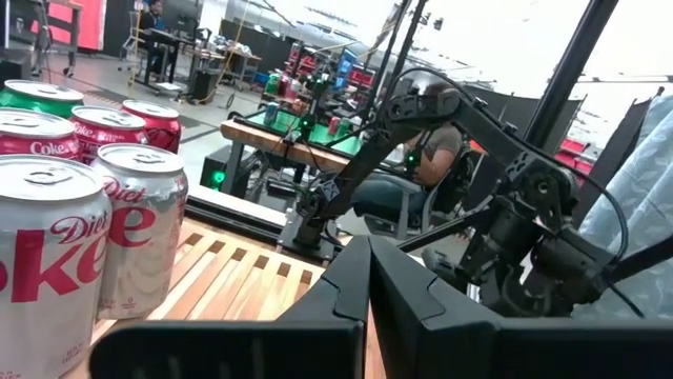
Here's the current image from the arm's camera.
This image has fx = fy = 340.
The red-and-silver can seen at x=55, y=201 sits 0.16 meters from the gripper's fingertips.
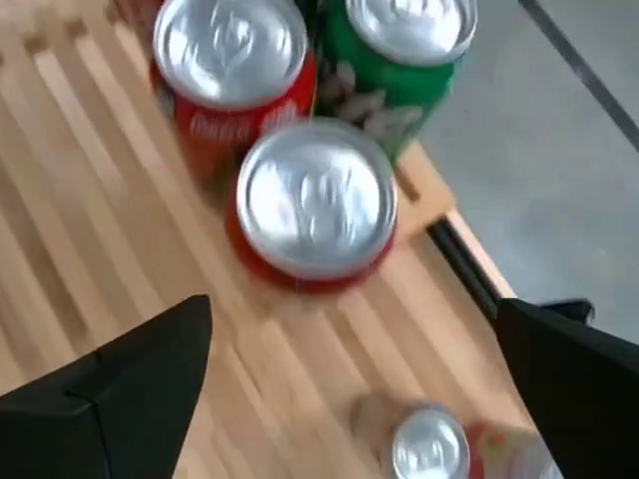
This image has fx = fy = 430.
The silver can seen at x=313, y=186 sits 0.05 meters from the gripper's fingertips.
